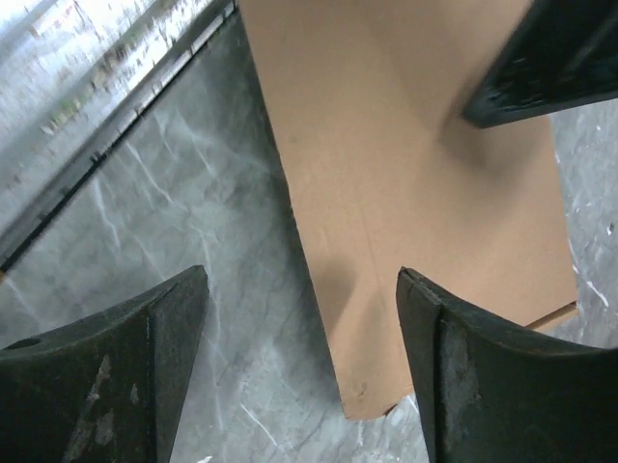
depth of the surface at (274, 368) About 19.5 cm.
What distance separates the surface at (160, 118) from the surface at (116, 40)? About 3.7 cm.
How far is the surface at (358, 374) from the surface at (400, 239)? About 6.5 cm.
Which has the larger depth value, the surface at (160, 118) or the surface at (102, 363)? The surface at (160, 118).
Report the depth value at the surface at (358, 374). About 17.4 cm.
